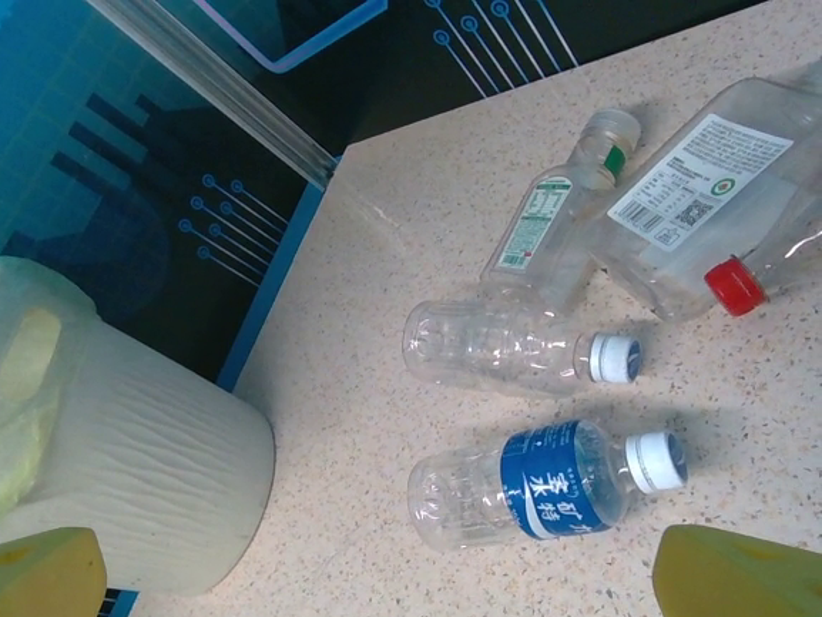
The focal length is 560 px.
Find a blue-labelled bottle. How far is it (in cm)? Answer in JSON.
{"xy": [560, 480], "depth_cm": 29.6}
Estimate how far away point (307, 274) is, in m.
0.724
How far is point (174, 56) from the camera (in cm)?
71.7
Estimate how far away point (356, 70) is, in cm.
66.5
